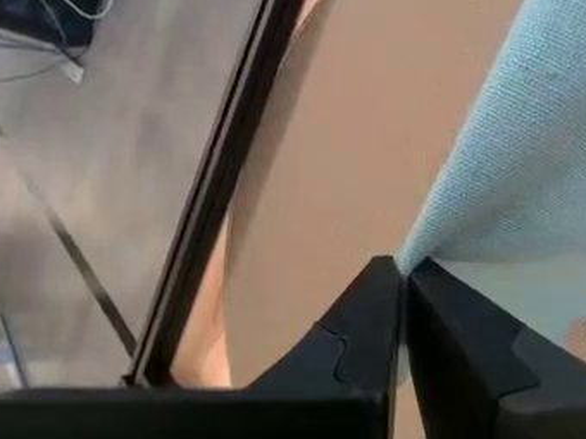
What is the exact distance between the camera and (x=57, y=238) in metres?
2.772

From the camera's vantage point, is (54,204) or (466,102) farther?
(54,204)

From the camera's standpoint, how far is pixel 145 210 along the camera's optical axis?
2.194 m

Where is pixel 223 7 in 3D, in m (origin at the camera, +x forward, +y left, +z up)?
(1.998, 0.250, 0.766)

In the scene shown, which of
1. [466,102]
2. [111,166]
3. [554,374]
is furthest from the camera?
[111,166]

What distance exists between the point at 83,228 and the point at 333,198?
96.85 inches

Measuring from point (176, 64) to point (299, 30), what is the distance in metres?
1.942

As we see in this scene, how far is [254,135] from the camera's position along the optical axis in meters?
0.370

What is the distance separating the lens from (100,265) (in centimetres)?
239.8

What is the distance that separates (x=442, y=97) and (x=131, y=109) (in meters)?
2.302

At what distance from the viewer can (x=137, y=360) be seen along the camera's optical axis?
1.371 ft

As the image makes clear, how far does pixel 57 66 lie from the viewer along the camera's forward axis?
311.4 cm

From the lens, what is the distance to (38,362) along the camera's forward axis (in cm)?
273.6

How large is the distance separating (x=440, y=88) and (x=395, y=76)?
31 mm

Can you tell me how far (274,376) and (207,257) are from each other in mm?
334

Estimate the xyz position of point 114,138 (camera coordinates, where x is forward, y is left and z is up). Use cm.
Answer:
(246.7, 76.9, 35.5)

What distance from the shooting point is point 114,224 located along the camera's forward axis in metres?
2.358

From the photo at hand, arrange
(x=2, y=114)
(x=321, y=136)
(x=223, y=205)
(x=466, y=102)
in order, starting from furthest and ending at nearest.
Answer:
(x=2, y=114) > (x=223, y=205) > (x=321, y=136) > (x=466, y=102)

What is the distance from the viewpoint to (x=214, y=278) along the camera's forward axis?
0.386 metres

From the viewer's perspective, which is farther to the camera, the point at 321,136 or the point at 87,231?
the point at 87,231

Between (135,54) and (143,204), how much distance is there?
2.314 feet

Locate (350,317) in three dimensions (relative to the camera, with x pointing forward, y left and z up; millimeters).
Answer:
(77, -8, -13)

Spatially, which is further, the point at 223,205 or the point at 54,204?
the point at 54,204
